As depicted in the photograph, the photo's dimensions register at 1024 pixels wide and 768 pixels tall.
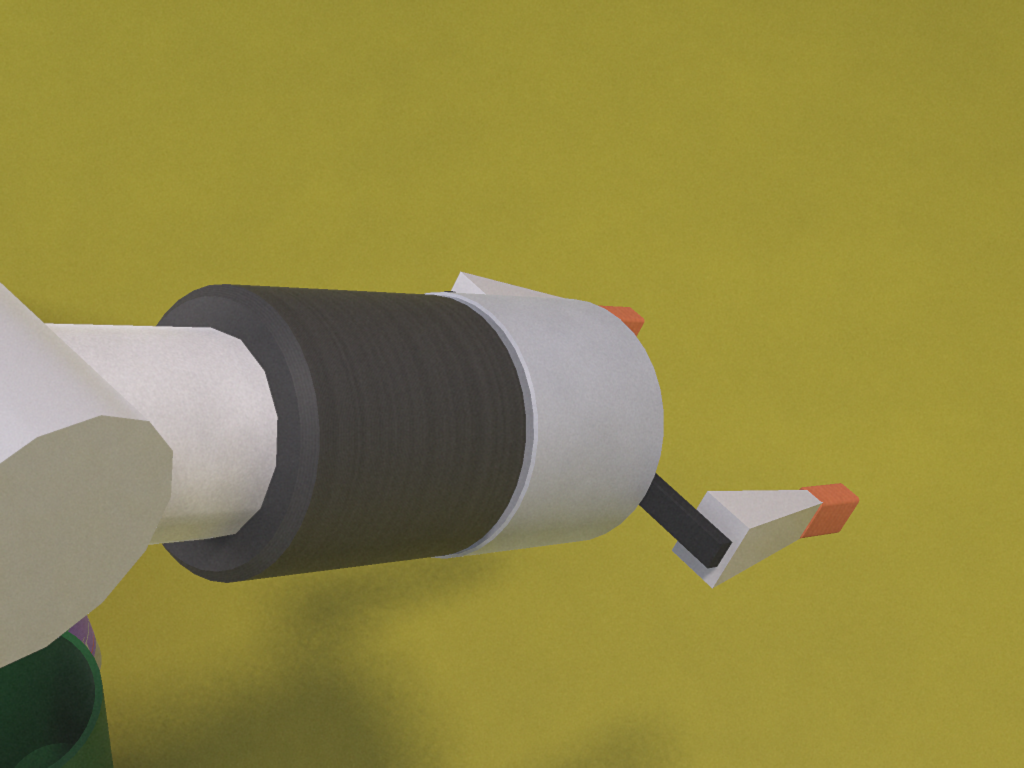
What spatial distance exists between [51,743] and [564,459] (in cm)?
38.7

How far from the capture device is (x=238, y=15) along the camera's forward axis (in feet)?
3.318

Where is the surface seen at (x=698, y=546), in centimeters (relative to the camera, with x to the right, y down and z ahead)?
(5.3, 4.6, 45.8)

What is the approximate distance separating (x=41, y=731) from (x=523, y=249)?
0.367 meters

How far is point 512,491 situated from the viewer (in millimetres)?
422

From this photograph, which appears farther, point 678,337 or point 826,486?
point 678,337

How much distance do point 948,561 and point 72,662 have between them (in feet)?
1.364

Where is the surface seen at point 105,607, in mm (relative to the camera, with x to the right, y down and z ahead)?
(-192, 106, 765)

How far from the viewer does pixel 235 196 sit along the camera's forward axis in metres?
0.922

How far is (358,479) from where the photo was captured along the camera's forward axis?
1.236ft

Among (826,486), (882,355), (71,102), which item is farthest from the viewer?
(71,102)

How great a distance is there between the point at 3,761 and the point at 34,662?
0.061m

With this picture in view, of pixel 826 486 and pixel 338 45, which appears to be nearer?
pixel 826 486

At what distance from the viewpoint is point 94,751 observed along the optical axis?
25.32 inches

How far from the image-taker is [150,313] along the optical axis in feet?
2.854

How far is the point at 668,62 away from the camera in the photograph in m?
0.997

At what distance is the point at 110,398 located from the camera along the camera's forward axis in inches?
12.54

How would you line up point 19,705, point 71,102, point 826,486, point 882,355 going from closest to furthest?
point 826,486 < point 19,705 < point 882,355 < point 71,102

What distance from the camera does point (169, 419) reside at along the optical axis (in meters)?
0.347

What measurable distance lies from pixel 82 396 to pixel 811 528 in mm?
272

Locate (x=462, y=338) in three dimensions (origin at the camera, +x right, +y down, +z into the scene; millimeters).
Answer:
(-13, -12, 414)

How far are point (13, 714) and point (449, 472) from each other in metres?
0.374
